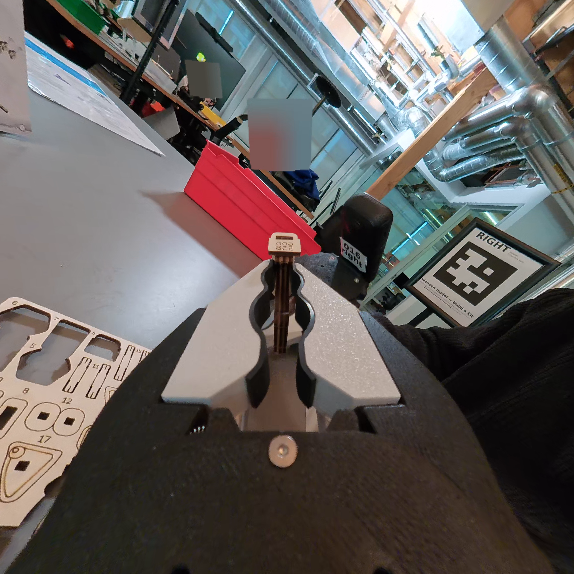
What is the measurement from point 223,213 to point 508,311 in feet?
1.59

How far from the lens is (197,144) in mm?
3342

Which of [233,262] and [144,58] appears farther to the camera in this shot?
[144,58]

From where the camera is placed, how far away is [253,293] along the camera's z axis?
105 mm

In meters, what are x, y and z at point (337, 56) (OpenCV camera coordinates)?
(0.869, -3.994, 4.181)

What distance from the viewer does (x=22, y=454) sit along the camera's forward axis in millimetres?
92

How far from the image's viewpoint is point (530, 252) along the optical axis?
2.259 ft

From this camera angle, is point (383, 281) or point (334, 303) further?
point (383, 281)

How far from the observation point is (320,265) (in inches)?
10.62

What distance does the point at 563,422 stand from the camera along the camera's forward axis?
229mm

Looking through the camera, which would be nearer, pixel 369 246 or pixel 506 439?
pixel 369 246

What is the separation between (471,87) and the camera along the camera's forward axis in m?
2.33

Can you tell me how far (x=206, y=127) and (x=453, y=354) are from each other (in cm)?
404.9

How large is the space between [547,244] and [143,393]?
148.75 inches

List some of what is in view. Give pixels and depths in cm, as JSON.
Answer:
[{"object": "red bin", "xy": [245, 201], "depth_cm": 44.9}, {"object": "partly built wooden model", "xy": [282, 310], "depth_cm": 14.4}, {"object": "framed marker sign", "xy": [475, 276], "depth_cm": 75.0}]

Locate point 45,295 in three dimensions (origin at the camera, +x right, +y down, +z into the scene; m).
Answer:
(-0.148, 0.005, 0.148)

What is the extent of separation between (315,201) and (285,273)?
5.873 feet

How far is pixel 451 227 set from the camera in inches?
139.68
